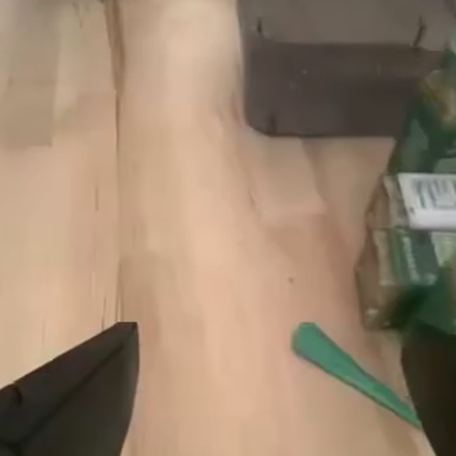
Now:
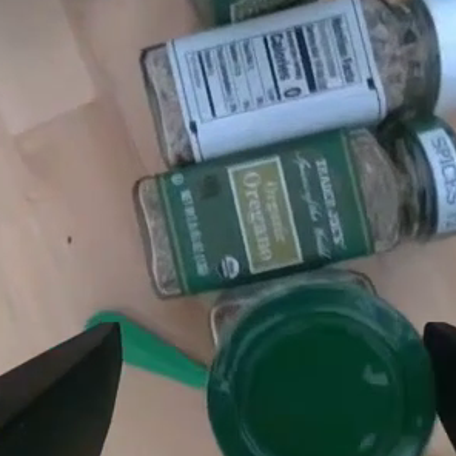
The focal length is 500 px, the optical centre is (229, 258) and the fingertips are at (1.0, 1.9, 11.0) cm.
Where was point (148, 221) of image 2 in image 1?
[380, 249]
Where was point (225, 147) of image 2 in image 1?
[429, 224]
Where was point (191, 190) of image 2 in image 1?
[410, 238]
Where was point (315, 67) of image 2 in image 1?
out of view
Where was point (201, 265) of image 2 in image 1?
[413, 275]
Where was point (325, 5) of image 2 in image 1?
out of view
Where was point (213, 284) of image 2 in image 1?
[420, 286]
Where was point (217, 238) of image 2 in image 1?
[424, 264]
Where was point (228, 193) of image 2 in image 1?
[431, 244]
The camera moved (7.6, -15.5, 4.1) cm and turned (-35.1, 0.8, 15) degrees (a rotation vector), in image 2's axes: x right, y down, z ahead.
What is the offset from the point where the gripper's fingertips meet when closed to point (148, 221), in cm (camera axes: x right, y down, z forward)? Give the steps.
Same point in image 1: (380, 249)
Lens distortion: small
Corrected for the turn = (380, 249) rotated by (35.1, -0.8, -15) degrees = (354, -157)
Disparity in y = -157 - 221 = -378 px
Pixels from centre = -157 - 258 = -415 px
Depth = (focal length × move down - pixels from centre × move ahead) / disparity = (500 × (-15.5) - (-415) × 4.1) / (-378) = (-7750 - (-1701.5)) / (-378) = -6048.5 / (-378) = 16.0 cm
Right of the camera = (x - centre x) × depth / focal length = (148 - 229) × 16.0 / 500 = -2.6 cm
Down from the camera = (y - centre y) × depth / focal length = (221 - 258) × 16.0 / 500 = -1.2 cm
From the fingertips = (right, down, depth) - fingertips = (-2.6, -1.2, 16.0) - (1.0, 1.9, 11.0) = (-3.6, -3.1, 5.0) cm
Between the fingers? no
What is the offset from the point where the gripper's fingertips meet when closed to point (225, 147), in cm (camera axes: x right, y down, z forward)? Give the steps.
Same point in image 1: (429, 224)
Lens distortion: small
Corrected for the turn = (429, 224) rotated by (35.1, -0.8, -15) degrees = (415, -218)
Disparity in y = -218 - 147 = -365 px
Pixels from centre = -218 - 258 = -476 px
Depth = (focal length × move down - pixels from centre × move ahead) / disparity = (500 × (-15.5) - (-476) × 4.1) / (-365) = (-7750 - (-1951.6)) / (-365) = -5798.4 / (-365) = 15.9 cm
Right of the camera = (x - centre x) × depth / focal length = (225 - 229) × 15.9 / 500 = -0.1 cm
Down from the camera = (y - centre y) × depth / focal length = (147 - 258) × 15.9 / 500 = -3.5 cm
From the fingertips = (right, down, depth) - fingertips = (-0.1, -3.5, 15.9) - (1.0, 1.9, 11.0) = (-1.1, -5.4, 4.9) cm
Between the fingers? no
